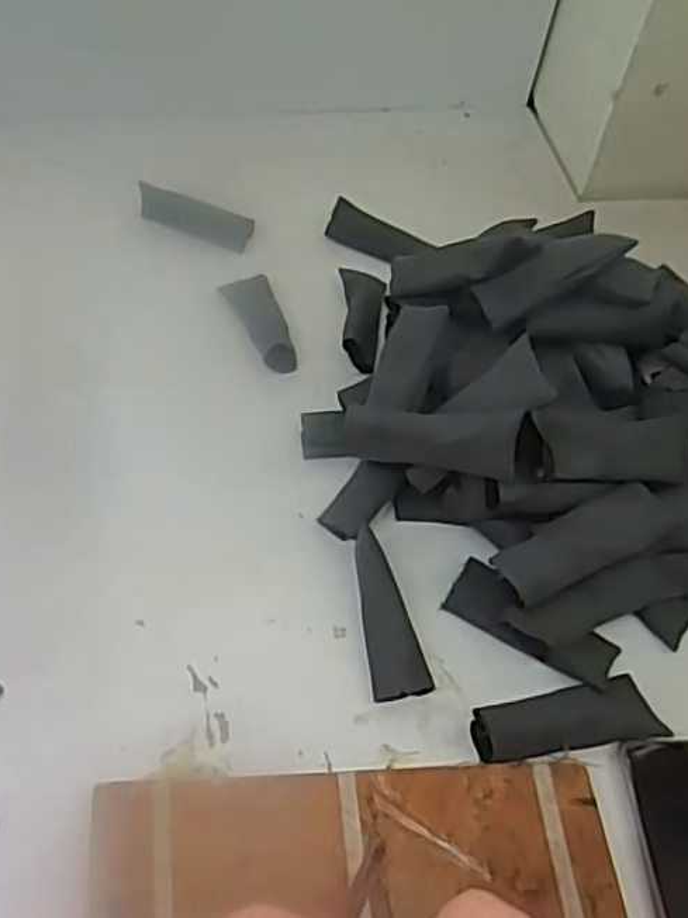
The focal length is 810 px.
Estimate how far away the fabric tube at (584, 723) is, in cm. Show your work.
Edges: (470, 734), (649, 704)
True span ≈ 10.3 cm
Apparent span = √((649 − 470)² + (734 − 704)²) = 181 px
Distance = focal length × true span ÷ apparent span = 810 × 10.3 ÷ 181 = 46.1 cm
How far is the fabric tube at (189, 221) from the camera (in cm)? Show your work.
Edges: (140, 197), (251, 238)
True span ≈ 10.6 cm
Apparent span = √((251 − 140)² + (238 − 197)²) = 118 px
Distance = focal length × true span ÷ apparent span = 810 × 10.6 ÷ 118 = 72.8 cm
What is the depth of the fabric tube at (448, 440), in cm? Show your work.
Edges: (344, 428), (522, 432)
True span ≈ 11.0 cm
Apparent span = √((522 − 344)² + (432 − 428)²) = 178 px
Distance = focal length × true span ÷ apparent span = 810 × 11.0 ÷ 178 = 50.1 cm
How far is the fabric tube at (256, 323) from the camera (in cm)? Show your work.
Edges: (237, 280), (295, 370)
True span ≈ 8.8 cm
Apparent span = √((295 − 237)² + (370 − 280)²) = 107 px
Distance = focal length × true span ÷ apparent span = 810 × 8.8 ÷ 107 = 66.6 cm
